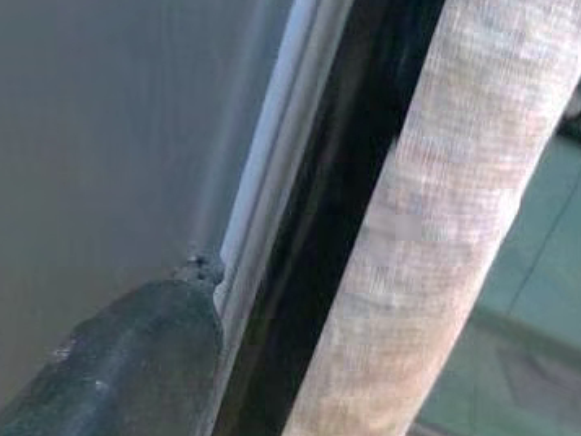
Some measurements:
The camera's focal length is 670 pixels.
quick q: the spot at x=389, y=324 under 0.05 metres from the cam?
[A] Yes [B] No
=> [B] No
How much is the distance from the spot at x=274, y=319 to the spot at x=217, y=165?
[A] 0.047 metres [B] 0.009 metres [C] 0.015 metres [D] 0.027 metres
=> [D] 0.027 metres
Taking depth into account, what's the distance between the spot at x=463, y=287 and the spot at x=389, y=324?
=> 0.013 metres
